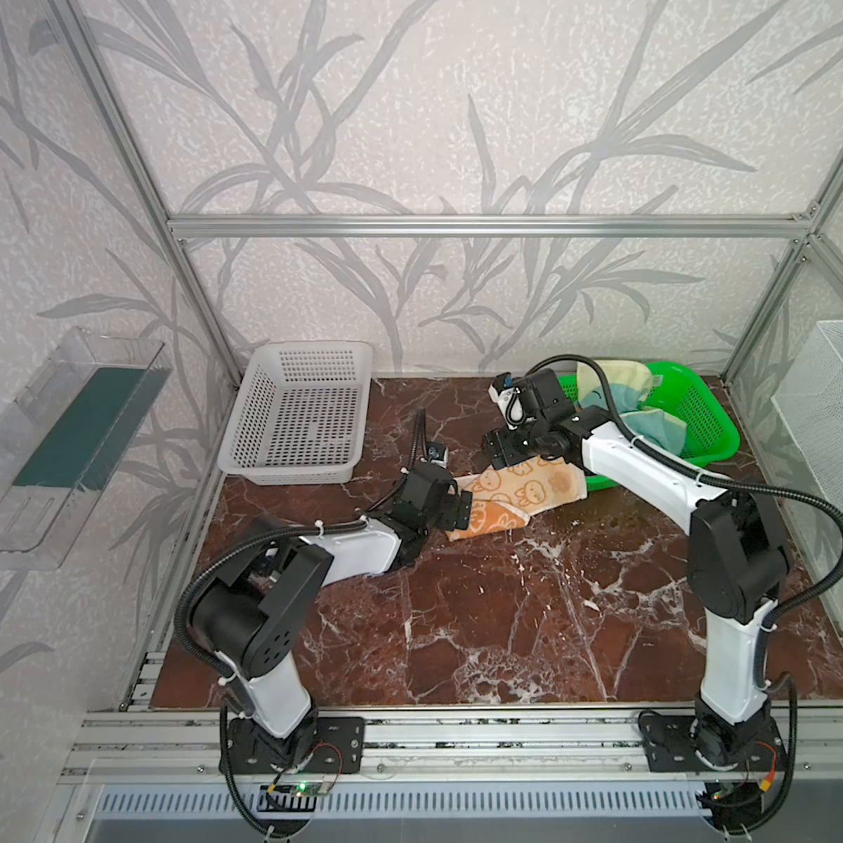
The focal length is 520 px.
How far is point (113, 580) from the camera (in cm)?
85.2
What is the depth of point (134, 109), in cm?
82.7
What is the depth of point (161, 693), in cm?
81.1
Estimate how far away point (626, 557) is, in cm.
94.6
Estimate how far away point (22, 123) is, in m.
0.677
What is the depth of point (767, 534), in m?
0.531
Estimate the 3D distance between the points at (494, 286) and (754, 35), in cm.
57.2
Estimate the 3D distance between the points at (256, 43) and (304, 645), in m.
0.934
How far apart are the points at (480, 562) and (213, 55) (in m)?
0.918
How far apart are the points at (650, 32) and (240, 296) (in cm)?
88.1
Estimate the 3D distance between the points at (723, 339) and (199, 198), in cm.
114.4
